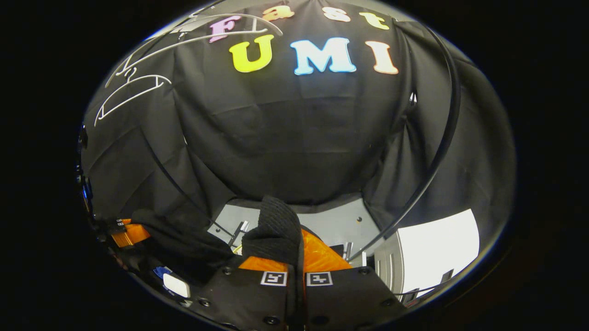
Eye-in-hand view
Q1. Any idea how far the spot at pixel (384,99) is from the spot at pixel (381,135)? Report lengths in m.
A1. 0.265

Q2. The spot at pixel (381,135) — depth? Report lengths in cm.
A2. 78.3

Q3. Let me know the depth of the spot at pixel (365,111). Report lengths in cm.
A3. 69.3

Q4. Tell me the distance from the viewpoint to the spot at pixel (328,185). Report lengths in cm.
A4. 103.7

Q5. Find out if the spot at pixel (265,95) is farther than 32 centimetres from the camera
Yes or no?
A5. Yes

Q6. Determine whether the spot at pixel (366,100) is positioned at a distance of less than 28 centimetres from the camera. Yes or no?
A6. No

